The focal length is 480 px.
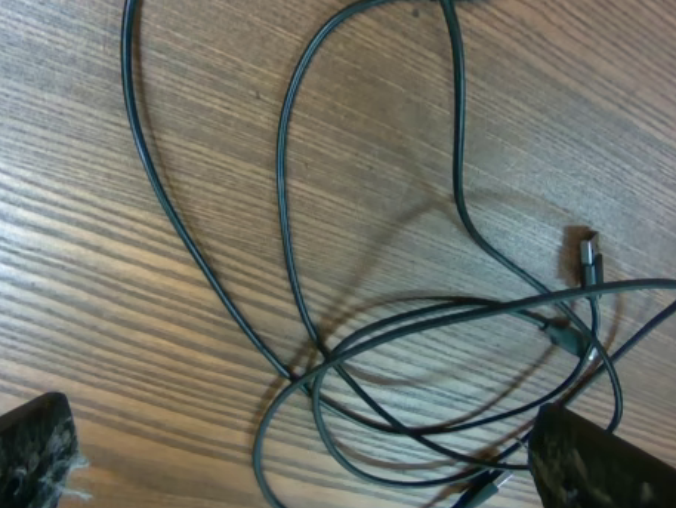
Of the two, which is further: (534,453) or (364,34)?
(364,34)

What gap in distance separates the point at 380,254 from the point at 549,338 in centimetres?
11.3

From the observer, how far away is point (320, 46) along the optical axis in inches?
6.87

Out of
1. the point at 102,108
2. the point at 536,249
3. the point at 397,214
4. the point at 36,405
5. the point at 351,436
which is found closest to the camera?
the point at 36,405

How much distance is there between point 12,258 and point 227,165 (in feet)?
0.306

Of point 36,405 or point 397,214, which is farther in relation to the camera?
point 397,214

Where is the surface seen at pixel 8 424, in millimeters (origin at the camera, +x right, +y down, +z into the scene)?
(-53, 27, 73)

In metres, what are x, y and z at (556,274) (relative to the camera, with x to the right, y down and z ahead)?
(0.108, 0.010, 0.244)

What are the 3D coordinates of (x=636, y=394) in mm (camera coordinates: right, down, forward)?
(180, 85, 298)

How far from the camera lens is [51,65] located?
0.157 metres

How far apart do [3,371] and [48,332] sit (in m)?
0.029

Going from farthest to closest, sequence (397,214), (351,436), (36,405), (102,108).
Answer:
(351,436), (397,214), (102,108), (36,405)

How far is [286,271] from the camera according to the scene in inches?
8.30

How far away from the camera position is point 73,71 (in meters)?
0.160

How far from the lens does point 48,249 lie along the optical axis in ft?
0.602

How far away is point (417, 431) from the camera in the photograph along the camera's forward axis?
27.3 cm

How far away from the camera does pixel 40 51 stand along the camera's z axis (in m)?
0.155

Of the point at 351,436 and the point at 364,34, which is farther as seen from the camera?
the point at 351,436

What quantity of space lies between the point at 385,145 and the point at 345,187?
0.023 metres

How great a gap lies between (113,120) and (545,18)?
168mm

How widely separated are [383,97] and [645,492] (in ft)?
0.504

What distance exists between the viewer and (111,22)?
15.6cm

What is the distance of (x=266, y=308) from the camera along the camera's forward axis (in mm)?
217
